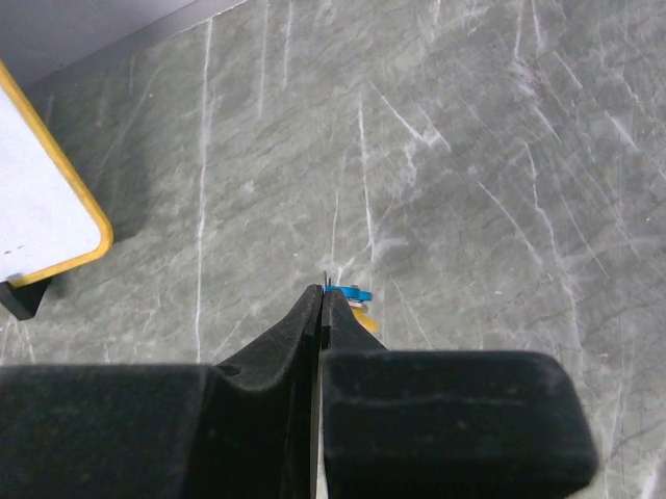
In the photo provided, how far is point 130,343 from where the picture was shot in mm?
283

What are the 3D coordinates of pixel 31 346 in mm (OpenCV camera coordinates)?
(-234, 76, 306)

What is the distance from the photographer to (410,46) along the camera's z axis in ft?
0.822

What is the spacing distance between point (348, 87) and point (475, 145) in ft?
0.287

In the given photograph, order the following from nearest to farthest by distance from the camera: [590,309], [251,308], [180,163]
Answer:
[590,309], [251,308], [180,163]

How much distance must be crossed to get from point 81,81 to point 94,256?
0.154 m

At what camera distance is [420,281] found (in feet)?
0.769

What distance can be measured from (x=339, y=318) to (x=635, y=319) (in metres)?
0.175

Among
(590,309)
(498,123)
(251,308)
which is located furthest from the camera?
(251,308)

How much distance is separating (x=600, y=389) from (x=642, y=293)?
0.053 m

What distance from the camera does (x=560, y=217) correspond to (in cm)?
21.8

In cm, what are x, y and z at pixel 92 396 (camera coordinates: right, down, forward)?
(-2.4, 1.4, 3.9)

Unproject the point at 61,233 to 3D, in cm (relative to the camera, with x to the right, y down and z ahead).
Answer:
(-18.0, -0.9, 26.1)

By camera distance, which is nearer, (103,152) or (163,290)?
(163,290)

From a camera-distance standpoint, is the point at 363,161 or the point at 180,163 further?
the point at 180,163

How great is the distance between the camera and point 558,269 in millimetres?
216

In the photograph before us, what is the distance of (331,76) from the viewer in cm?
26.3

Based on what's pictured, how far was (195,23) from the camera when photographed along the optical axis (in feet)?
0.970

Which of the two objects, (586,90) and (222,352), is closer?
(586,90)

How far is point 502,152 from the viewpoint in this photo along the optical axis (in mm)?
230

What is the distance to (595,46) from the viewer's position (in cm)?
22.2

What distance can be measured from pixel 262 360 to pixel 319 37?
24.3cm

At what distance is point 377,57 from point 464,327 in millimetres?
173
